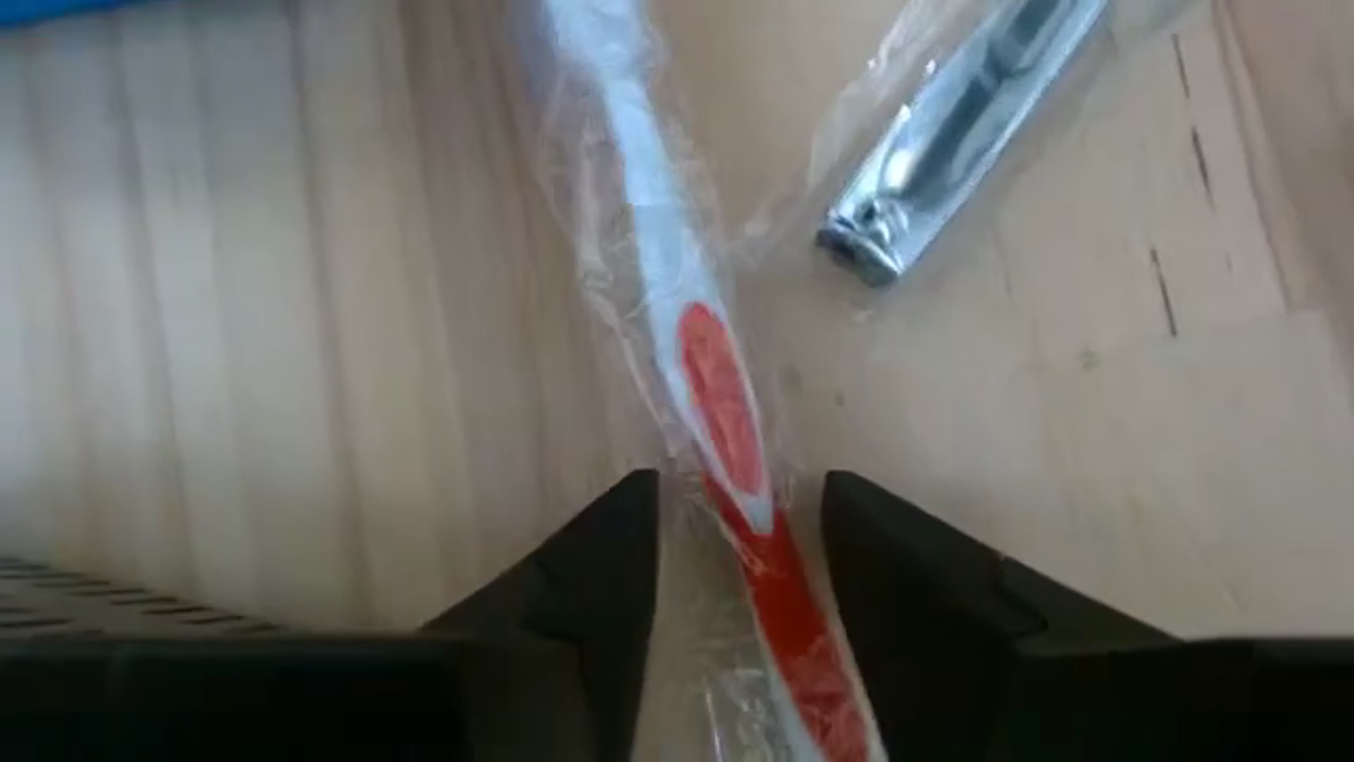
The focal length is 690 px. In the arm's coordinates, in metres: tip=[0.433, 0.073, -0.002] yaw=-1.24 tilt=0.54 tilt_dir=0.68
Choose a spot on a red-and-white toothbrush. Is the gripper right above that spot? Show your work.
Red-and-white toothbrush: at (688, 350)
Where the gripper would land: (746, 507)
Offset right in the picture ~ -0.008 m
Offset up in the picture ~ 0.025 m
Picture right, in the arm's axes = (cos(yaw), sin(yaw)) = (cos(-1.24), sin(-1.24)) = (0.325, -0.946)
Picture up, in the arm's axes = (-sin(yaw), cos(yaw)) = (0.946, 0.325)
Move = offset right * picture right + offset up * picture up = -0.008 * (0.325, -0.946) + 0.025 * (0.946, 0.325) = (0.021, 0.016) m
Target = tip + move = (0.433, 0.073) + (0.021, 0.016) = (0.454, 0.089) m
Length of the move = sqrt(0.021**2 + 0.016**2) = 0.026 m
Lined up (within 0.02 m)? 0.026 >= 0.02, so no
